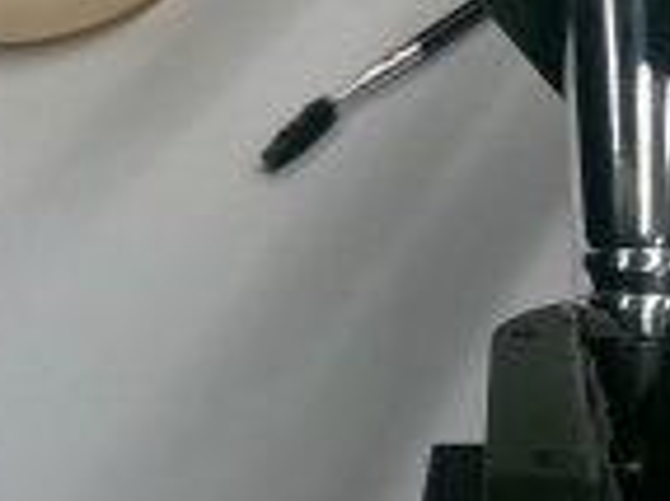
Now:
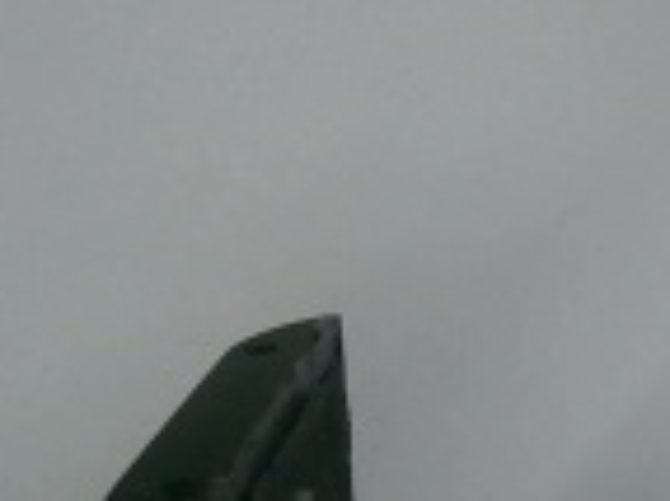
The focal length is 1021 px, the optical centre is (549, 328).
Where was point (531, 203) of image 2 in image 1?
out of view
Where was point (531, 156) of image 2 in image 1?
out of view
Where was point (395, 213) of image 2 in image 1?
out of view
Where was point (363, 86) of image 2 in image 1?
out of view
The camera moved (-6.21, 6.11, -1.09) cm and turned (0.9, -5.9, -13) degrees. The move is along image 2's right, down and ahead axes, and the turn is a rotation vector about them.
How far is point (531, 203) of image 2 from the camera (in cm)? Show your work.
Match in image 1: out of view, so can't triangulate
Estimated depth: about 21.7 cm
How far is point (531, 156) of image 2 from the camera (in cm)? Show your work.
Match in image 1: out of view, so can't triangulate
Estimated depth: about 22.4 cm
